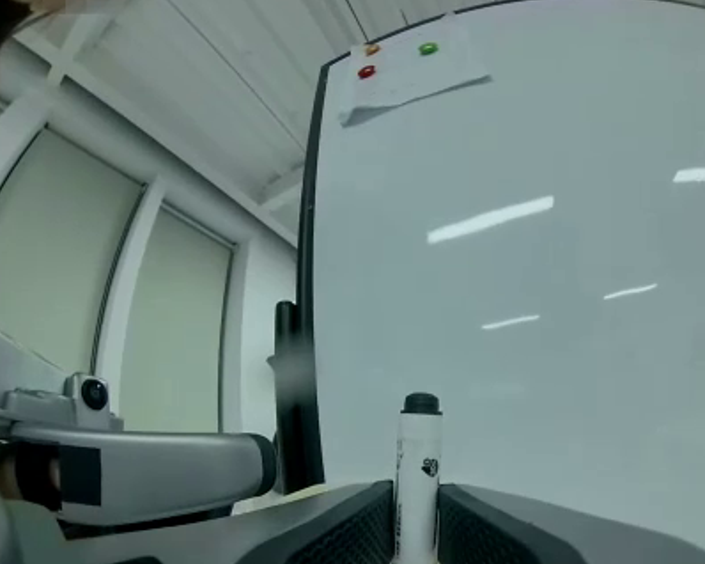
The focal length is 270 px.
Where in the image can you see a marker?
(417, 472)
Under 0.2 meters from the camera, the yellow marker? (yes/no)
There isn't a yellow marker in this view.
Please tell me the depth of pixel (581, 486) as seen from the camera. No need to be exact.
Pixel (581, 486) is at a depth of 0.09 meters.
